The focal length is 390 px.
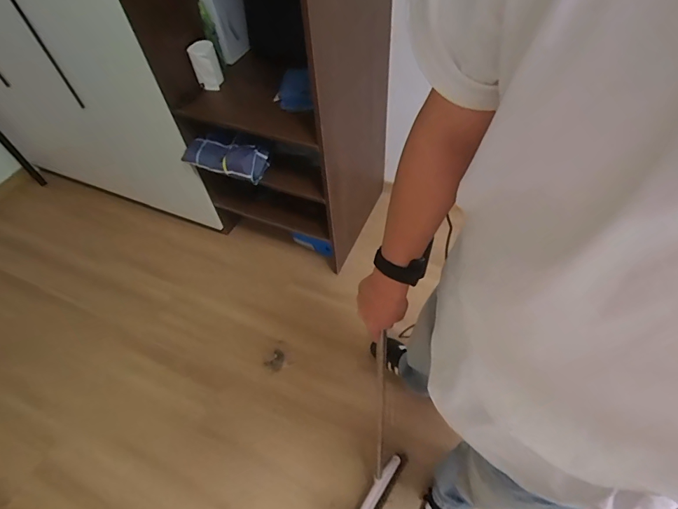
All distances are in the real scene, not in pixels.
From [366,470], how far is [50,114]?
5.550 feet

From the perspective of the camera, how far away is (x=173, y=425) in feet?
4.362

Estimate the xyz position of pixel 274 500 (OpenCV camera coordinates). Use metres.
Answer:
(-0.191, 0.724, 1.156)

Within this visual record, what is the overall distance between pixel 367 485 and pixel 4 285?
163.5cm

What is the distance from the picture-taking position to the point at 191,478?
1.209 m

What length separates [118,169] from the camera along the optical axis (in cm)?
153.2

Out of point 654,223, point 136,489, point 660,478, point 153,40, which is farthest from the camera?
point 136,489

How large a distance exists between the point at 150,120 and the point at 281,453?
114.8 cm

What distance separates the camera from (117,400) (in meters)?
1.383

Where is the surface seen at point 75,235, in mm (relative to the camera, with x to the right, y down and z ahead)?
(-1193, -87, 1773)

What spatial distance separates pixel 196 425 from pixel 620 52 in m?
1.464

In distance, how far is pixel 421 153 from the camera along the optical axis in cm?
41.3

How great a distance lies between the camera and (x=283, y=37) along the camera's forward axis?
1339 millimetres

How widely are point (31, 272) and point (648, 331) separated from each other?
2081 millimetres

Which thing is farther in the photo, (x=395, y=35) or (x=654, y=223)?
(x=395, y=35)

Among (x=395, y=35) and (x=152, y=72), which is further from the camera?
(x=395, y=35)

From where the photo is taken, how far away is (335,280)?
164.5cm

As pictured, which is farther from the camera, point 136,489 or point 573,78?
point 136,489

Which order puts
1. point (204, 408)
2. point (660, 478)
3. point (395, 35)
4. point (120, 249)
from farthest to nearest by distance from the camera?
1. point (120, 249)
2. point (395, 35)
3. point (204, 408)
4. point (660, 478)

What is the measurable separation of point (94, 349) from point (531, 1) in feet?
5.619

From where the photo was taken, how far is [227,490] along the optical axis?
1.172 m

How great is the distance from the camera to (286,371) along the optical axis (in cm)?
141.7

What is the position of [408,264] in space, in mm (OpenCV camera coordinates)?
(91, 13, 512)
